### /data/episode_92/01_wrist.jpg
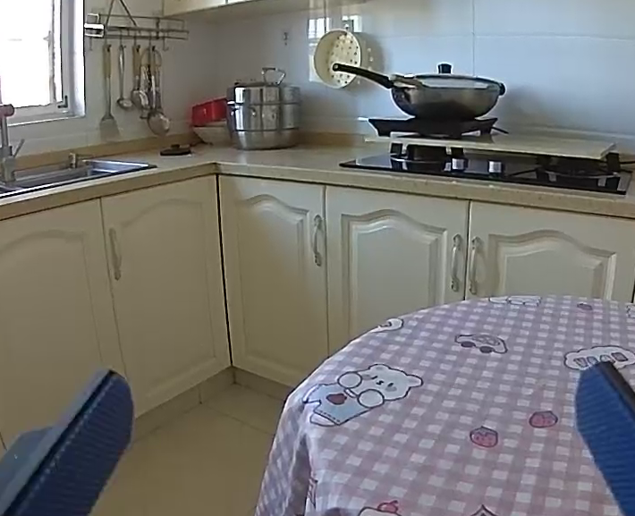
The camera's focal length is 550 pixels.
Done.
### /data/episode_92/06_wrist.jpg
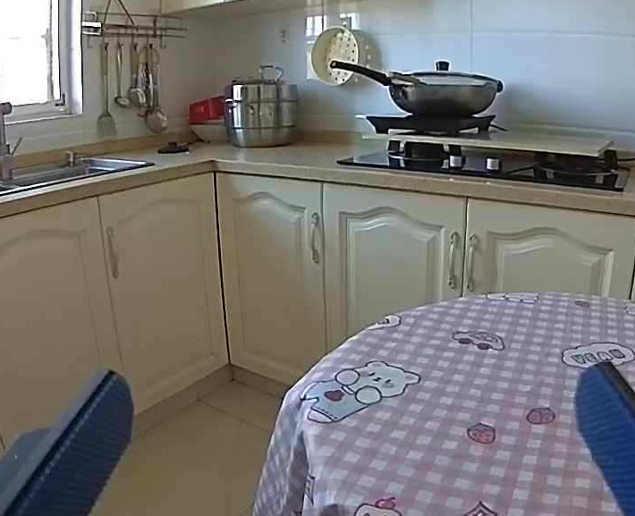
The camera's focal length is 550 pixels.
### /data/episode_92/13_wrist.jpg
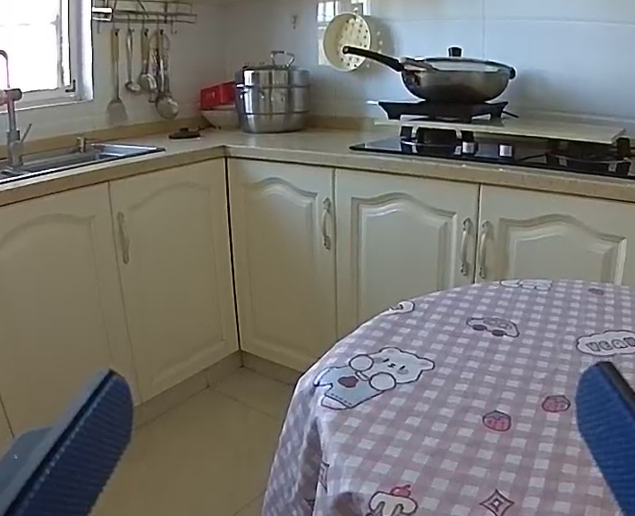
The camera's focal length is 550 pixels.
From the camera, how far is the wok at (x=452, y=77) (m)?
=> about 1.4 m
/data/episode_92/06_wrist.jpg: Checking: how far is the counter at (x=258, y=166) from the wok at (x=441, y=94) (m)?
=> about 0.6 m
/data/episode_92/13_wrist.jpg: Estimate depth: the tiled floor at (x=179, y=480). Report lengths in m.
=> about 1.4 m
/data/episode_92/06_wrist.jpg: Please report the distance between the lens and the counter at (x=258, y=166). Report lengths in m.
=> about 1.6 m
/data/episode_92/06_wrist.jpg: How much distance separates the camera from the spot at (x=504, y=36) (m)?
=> about 1.6 m
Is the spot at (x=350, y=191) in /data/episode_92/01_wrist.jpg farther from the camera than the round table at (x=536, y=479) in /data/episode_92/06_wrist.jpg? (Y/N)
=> Y
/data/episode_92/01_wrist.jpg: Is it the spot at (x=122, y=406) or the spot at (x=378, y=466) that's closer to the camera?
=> the spot at (x=122, y=406)
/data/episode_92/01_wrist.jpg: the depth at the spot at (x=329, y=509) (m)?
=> about 0.4 m
